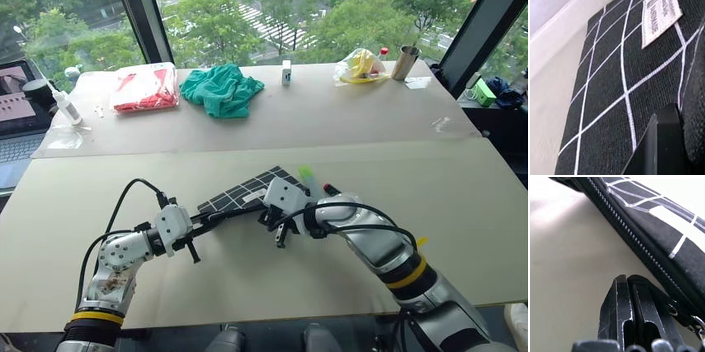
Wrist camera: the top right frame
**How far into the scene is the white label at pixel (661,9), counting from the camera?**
I'd say 153 mm.

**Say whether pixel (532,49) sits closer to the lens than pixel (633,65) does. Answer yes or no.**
no

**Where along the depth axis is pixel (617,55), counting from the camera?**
166 mm from the camera.

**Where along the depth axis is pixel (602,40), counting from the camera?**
It's roughly 202 mm from the lens.

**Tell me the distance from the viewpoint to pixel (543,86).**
Roughly 254 mm from the viewpoint.

